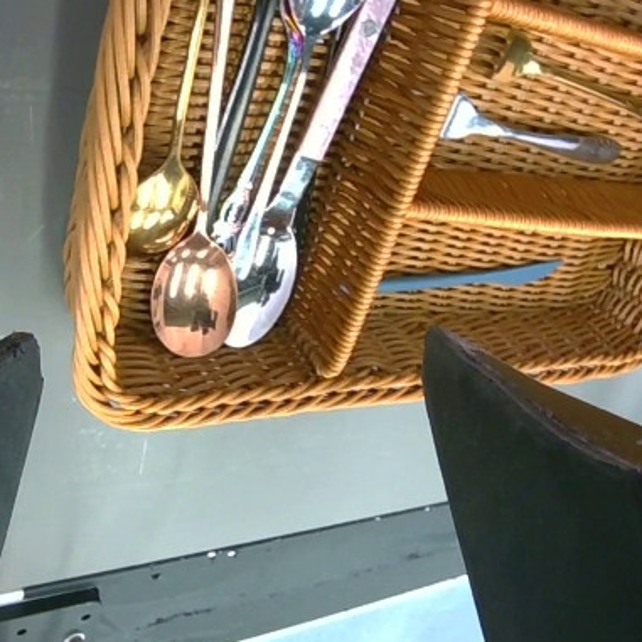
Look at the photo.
Give the distance from the end effector fingertips to the blue utensil @ <509, 277>. Measure in mm.
Answer: 311 millimeters
